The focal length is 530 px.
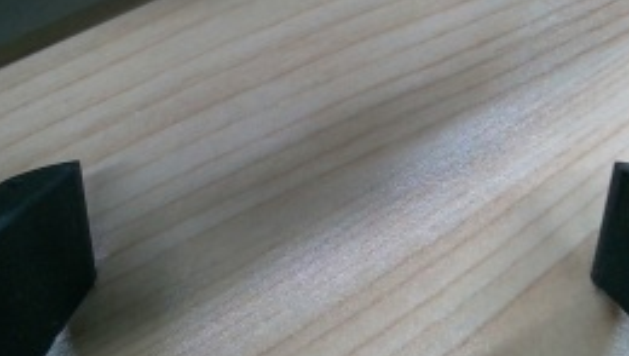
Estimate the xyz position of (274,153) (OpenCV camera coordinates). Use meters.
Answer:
(-0.010, -0.006, 0.129)

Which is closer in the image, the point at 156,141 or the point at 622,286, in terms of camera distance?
the point at 622,286

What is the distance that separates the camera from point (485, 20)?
0.151 metres

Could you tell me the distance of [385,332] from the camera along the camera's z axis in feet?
0.372

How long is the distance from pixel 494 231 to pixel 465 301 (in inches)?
0.72

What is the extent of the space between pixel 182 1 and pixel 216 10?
0.036ft

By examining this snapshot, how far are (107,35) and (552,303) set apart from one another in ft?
0.430

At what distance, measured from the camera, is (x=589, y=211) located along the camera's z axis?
130 millimetres

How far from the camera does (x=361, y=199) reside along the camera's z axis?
125mm

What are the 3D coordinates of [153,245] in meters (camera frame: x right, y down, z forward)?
(-0.036, 0.015, 0.118)

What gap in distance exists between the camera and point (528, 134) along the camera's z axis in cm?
13.5

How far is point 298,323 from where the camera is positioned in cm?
11.3

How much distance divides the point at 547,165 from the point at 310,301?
0.067m

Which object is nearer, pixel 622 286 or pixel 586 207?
pixel 622 286

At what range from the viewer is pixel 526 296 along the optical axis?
0.387 feet

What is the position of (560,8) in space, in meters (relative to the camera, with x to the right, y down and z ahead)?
(0.071, -0.049, 0.153)

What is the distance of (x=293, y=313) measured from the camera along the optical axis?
114 millimetres

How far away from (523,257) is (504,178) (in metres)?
0.020

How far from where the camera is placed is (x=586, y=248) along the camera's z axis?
12.6 cm

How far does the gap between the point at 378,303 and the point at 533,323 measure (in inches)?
1.31
